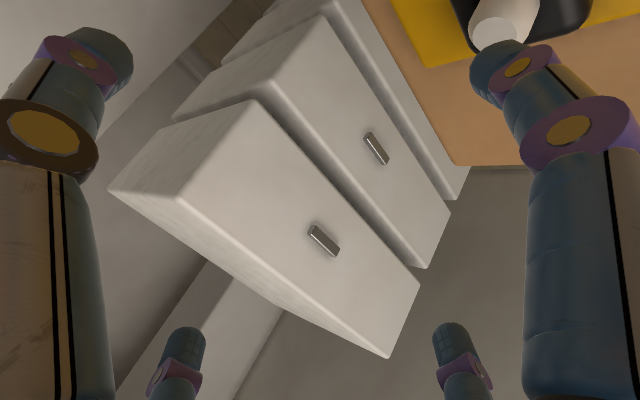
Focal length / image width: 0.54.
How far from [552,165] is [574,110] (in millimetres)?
17

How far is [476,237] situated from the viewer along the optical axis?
1.443m

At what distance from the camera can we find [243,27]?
5.453 ft

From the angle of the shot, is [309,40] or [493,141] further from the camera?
[309,40]

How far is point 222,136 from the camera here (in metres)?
0.563

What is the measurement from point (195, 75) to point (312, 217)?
174.8 cm

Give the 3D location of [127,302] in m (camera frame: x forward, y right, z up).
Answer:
(1.908, -1.046, -0.557)

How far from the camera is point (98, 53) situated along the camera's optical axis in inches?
4.35

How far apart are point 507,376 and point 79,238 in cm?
130.7

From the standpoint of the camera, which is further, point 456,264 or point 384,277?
point 456,264

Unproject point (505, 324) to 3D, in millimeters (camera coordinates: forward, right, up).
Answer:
(1176, 621, -417)

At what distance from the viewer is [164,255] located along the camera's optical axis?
79.68 inches

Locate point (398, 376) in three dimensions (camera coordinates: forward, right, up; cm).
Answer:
(128.0, 28.6, -64.4)

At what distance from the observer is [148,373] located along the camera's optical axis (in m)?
1.593

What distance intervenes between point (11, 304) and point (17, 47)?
1130mm

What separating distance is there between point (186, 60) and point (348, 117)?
1.616m

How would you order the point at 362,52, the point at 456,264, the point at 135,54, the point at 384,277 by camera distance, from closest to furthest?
the point at 362,52
the point at 384,277
the point at 135,54
the point at 456,264

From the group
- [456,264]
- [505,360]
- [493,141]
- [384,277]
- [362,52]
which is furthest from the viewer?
[456,264]

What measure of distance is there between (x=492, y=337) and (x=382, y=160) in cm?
79.4

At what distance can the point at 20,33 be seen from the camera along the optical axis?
0.858m

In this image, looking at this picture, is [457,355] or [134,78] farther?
[134,78]

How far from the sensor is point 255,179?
60.0 cm

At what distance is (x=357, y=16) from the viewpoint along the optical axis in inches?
29.23
